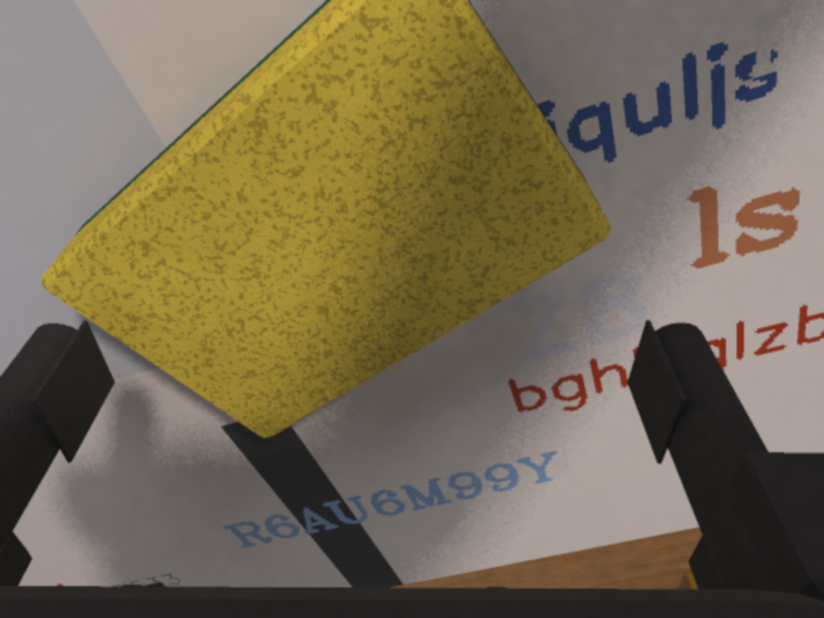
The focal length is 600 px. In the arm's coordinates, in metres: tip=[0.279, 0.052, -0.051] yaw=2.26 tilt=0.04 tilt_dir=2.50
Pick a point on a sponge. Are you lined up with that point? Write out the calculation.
Sponge: pixel (334, 213)
Going straight down, the gripper lands at: (371, 268)
Gap right in the picture ~ -0.007 m
Gap up in the picture ~ 0.015 m
Picture right, in the arm's axes = (cos(yaw), sin(yaw)) = (cos(2.26), sin(2.26)) = (-0.636, 0.772)
Picture up, in the arm's axes = (-sin(yaw), cos(yaw)) = (-0.772, -0.636)
Move = gap right * picture right + gap up * picture up = -0.007 * (-0.636, 0.772) + 0.015 * (-0.772, -0.636) = (-0.007, -0.015) m
New position = tip + move = (0.279, 0.052) + (-0.007, -0.015) = (0.272, 0.037) m
Length of the move = sqrt((-0.007)**2 + (-0.015)**2) = 0.017 m
Lined up (within 0.02 m)? 0.017 < 0.02, so yes
